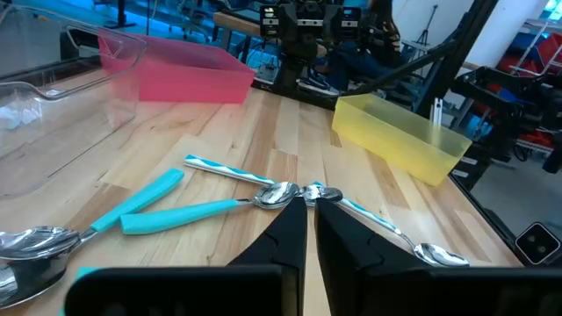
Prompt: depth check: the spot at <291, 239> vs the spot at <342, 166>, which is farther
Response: spot at <342, 166>

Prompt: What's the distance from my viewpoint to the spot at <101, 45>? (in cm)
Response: 49.3

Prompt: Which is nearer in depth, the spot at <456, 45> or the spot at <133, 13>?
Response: spot at <456, 45>

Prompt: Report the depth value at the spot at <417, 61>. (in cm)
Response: 66.2

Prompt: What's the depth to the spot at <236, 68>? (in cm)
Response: 60.9

